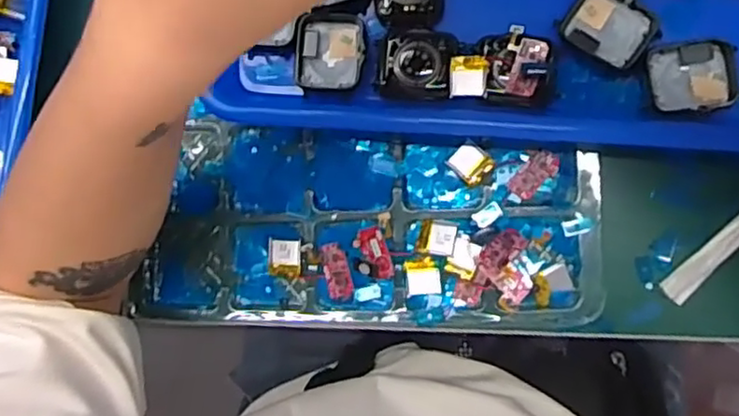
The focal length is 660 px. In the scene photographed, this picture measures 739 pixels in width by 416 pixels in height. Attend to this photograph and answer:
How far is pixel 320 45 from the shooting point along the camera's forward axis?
358 millimetres

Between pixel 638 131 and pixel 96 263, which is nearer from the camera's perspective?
pixel 96 263

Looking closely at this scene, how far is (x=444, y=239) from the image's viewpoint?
0.360 m

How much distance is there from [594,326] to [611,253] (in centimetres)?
4.0

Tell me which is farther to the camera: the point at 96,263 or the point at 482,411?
the point at 482,411

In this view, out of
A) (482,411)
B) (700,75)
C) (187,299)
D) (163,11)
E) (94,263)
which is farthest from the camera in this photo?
(482,411)

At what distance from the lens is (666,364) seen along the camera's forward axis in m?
0.586

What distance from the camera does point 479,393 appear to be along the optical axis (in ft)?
1.505

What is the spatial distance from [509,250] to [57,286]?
0.222 metres

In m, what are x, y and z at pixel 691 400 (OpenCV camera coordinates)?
(0.349, 0.208, 0.737)

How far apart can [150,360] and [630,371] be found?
0.688 meters

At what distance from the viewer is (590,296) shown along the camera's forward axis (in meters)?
0.348

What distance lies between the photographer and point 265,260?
1.247ft

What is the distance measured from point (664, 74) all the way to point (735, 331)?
136 mm

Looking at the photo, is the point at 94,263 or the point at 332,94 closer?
the point at 94,263

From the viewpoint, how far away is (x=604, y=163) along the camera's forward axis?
14.15 inches

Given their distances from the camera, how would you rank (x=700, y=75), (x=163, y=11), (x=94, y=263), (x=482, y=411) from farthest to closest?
(x=482, y=411)
(x=700, y=75)
(x=94, y=263)
(x=163, y=11)

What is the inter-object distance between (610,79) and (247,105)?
191 mm

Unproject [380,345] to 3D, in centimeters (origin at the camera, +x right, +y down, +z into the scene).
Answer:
(0.9, 11.1, 54.2)

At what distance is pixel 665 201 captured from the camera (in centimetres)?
35.9

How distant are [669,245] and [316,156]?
19.7cm

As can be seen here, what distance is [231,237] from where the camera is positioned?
15.02 inches

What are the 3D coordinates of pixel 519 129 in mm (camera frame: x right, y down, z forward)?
(79, -42, 351)
